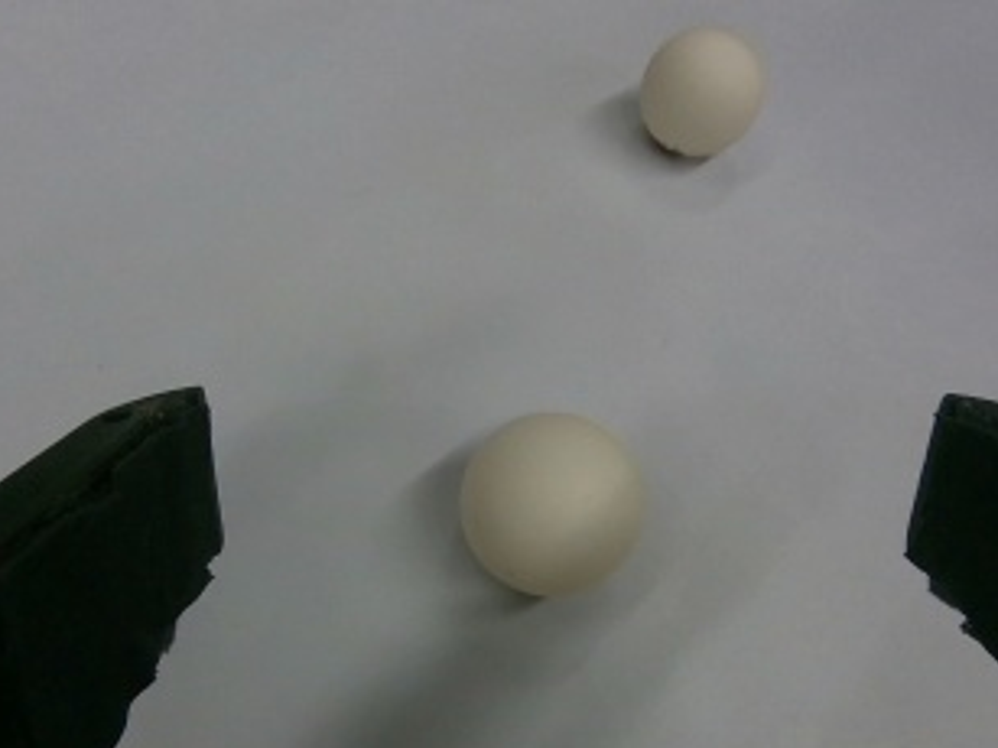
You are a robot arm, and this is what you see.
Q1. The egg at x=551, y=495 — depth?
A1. The egg at x=551, y=495 sits about 14.1 centimetres away.

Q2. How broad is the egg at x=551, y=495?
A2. Around 3.8 centimetres, I'd say.

